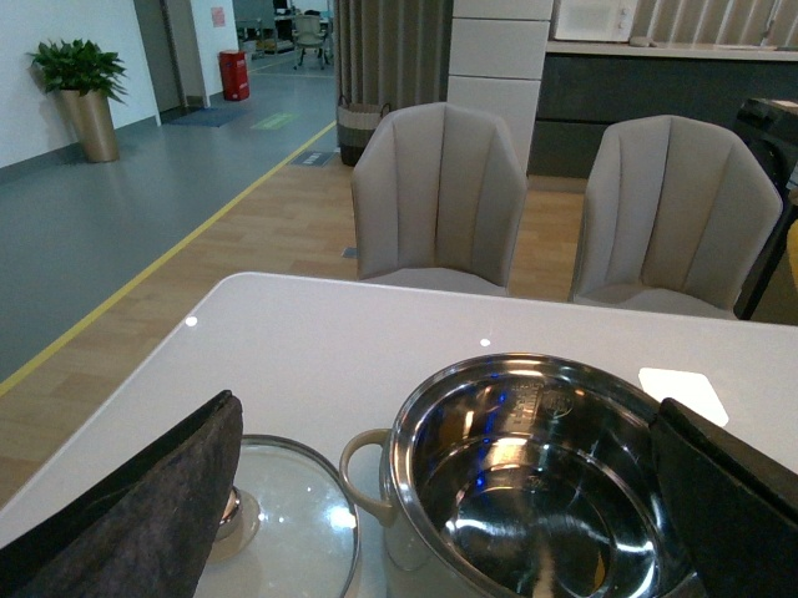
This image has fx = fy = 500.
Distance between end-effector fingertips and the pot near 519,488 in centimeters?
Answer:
38.2 cm
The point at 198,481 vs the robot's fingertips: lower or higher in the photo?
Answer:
lower
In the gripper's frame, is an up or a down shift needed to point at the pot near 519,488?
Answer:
down
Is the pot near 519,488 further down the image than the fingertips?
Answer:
yes
